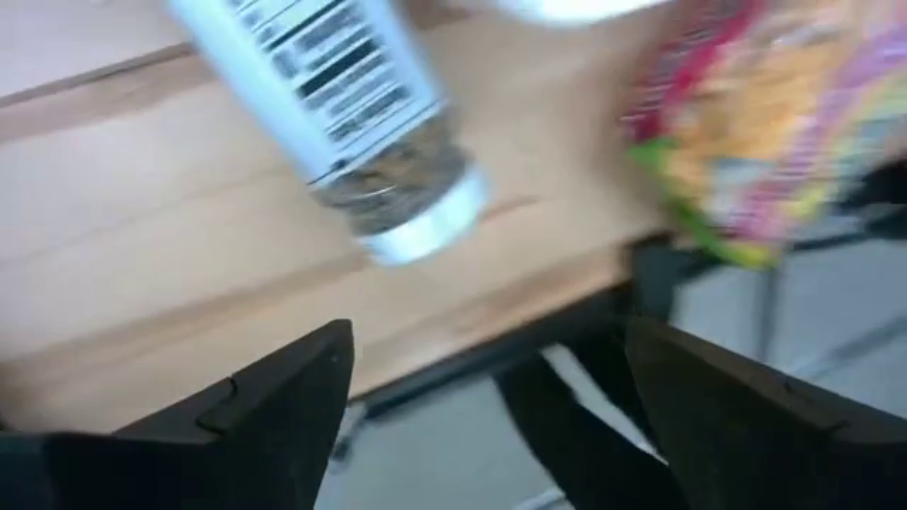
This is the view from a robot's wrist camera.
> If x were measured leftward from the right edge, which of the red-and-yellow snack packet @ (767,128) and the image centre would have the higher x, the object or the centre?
the centre
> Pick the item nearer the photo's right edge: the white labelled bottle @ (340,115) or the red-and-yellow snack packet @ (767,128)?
the red-and-yellow snack packet
